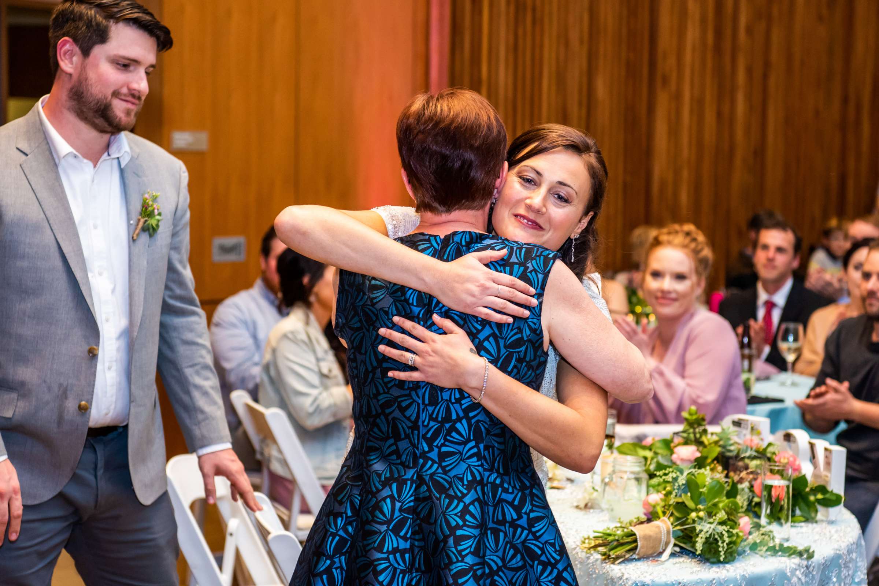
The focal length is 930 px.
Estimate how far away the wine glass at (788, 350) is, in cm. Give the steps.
Opposite edges: (790, 321), (790, 385)
Physical size ≈ 31.7 cm
Apparent size = 385 − 321 = 64 px
Distance = focal length × physical size / apparent size = 930 × 31.7 / 64 = 460.6 cm
